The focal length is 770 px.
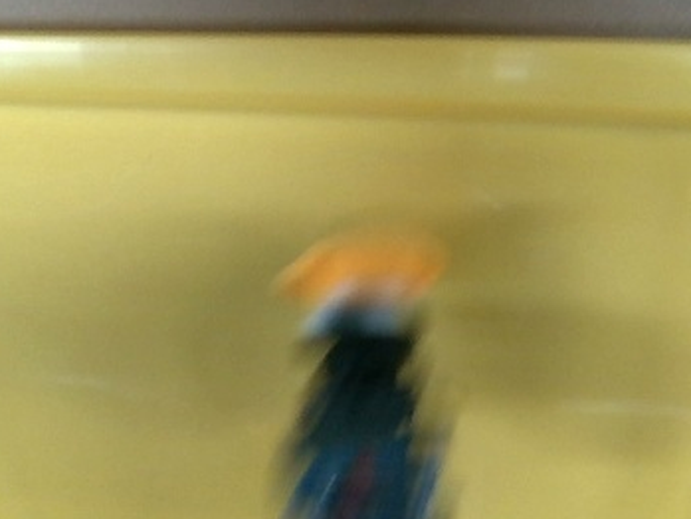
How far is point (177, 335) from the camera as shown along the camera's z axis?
253 mm

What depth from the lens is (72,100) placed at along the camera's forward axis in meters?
0.226

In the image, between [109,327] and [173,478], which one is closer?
[109,327]

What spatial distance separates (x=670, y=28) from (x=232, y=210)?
127mm

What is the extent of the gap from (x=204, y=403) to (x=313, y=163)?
9.6 centimetres

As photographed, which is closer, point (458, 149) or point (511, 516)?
point (458, 149)

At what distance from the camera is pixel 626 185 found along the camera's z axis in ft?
0.646

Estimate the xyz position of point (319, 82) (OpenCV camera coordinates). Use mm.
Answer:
(-6, -42, 184)

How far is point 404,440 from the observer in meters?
0.181

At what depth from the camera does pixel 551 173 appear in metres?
0.201

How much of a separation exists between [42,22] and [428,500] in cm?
17.0

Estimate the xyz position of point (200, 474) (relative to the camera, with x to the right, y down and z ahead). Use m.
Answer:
(-0.052, 0.078, 0.275)

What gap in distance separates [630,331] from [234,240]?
0.118 meters

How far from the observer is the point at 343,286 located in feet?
0.699

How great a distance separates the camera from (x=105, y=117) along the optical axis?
0.229 metres

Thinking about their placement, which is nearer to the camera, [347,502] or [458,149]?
[347,502]

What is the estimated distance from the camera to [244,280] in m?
0.238

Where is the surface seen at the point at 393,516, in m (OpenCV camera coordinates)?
(0.011, 0.061, 0.179)

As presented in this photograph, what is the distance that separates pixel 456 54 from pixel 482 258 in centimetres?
6.4

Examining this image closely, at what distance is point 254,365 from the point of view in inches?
9.84

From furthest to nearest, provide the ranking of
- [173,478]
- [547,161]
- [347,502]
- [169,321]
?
[173,478], [169,321], [547,161], [347,502]

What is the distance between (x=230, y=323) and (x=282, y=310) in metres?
0.019

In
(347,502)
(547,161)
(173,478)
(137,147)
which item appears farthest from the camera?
(173,478)
